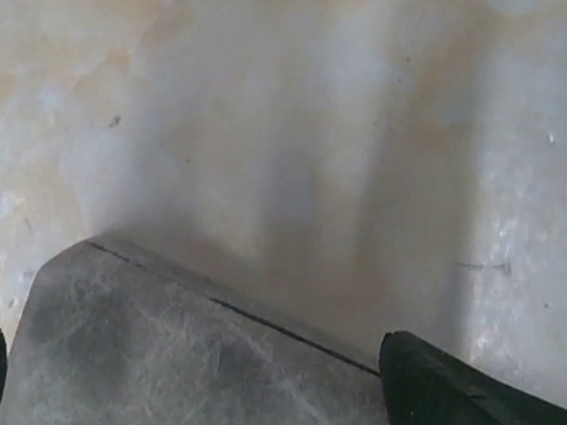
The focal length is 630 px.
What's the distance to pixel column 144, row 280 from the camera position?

15.5cm

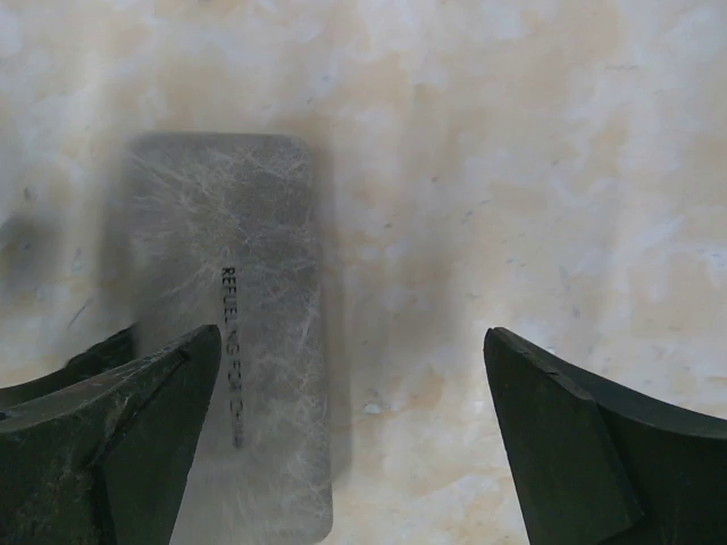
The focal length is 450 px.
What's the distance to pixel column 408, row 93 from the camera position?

19.6cm

